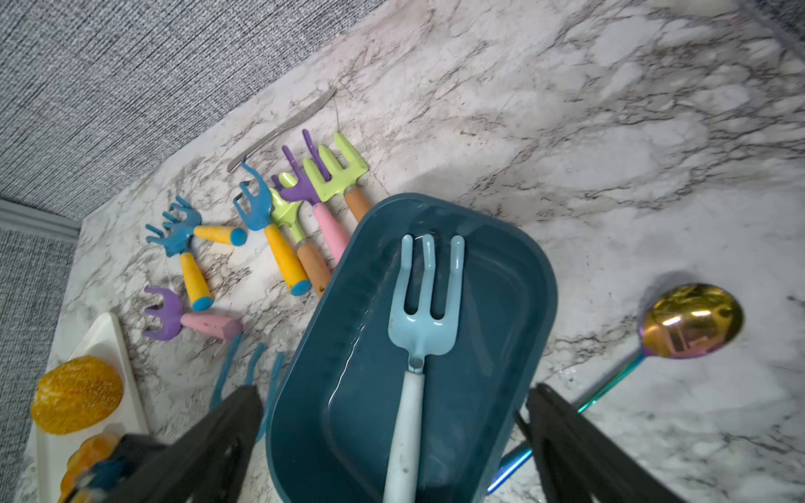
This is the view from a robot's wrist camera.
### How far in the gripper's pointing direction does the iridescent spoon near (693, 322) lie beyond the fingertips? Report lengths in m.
~0.076m

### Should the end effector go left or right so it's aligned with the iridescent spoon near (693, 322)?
right

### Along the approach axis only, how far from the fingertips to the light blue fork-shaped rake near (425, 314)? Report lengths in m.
~0.146m

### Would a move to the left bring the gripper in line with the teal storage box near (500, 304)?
no

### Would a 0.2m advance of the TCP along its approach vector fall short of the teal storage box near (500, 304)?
no

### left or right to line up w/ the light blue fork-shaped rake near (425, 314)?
right

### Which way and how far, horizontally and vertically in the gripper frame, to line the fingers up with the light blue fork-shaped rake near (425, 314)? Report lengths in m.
right: 0.029m; down: 0.084m

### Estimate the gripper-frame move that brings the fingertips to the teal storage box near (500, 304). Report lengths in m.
right: 0.094m; down: 0.068m; forward: 0.139m

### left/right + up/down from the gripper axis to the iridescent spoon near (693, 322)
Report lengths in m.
right: 0.188m; down: 0.032m

